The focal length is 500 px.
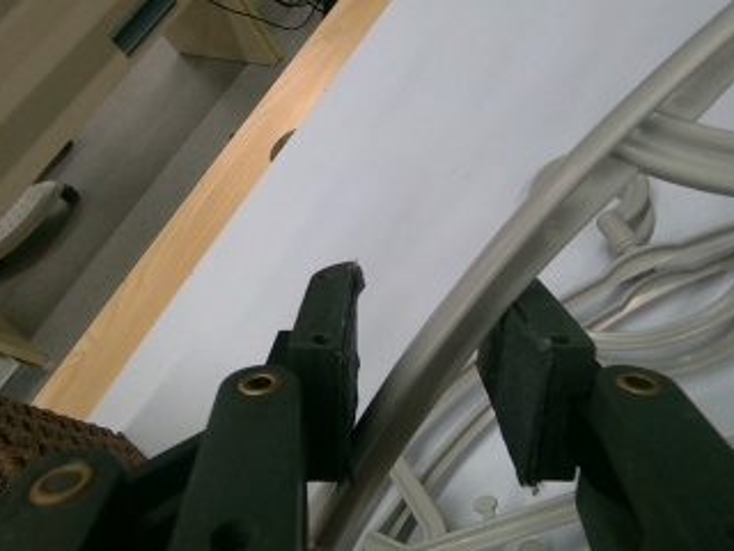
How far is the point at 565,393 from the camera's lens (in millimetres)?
76

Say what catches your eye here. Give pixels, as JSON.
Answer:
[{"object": "hanger", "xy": [592, 148]}]

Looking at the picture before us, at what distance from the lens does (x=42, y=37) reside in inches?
43.66

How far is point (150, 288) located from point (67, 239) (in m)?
1.35

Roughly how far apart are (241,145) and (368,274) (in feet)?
0.77

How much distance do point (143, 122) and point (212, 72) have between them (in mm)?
297

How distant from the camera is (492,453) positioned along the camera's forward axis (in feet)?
0.82

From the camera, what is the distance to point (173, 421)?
335 millimetres

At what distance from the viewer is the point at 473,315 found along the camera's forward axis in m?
0.08

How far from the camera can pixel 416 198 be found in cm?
34.6

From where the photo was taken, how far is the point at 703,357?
231 mm

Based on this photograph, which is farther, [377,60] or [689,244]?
[377,60]

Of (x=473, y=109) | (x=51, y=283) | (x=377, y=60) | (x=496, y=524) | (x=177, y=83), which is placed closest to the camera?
(x=496, y=524)

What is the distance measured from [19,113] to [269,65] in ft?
2.44

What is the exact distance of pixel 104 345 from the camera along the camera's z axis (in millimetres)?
427

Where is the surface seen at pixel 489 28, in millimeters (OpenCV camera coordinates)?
(99, -200, 400)

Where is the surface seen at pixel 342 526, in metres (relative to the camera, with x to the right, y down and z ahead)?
(-0.004, 0.043, 0.086)

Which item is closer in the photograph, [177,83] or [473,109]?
[473,109]
